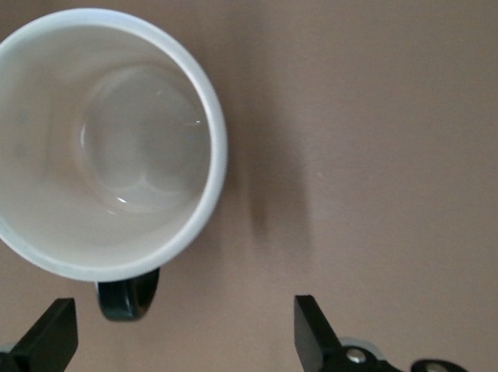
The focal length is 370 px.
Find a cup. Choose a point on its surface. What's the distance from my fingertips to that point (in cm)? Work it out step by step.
Where the fingertips would meet: pixel (186, 301), depth ≈ 16.4 cm
Cup: pixel (95, 142), depth ≈ 21.7 cm
Ahead = object depth − fingertip depth = 21.7 − 16.4 = 5.3 cm
Right of the fingertips ≈ -5.7 cm
Down from the fingertips ≈ -7.4 cm
Distance = √(ahead² + right² + down²) = √(5.3² + (-5.7)² + (-7.4)²) = 10.7 cm
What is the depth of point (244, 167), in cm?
21.3
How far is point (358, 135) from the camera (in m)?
0.21
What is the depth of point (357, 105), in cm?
20.6
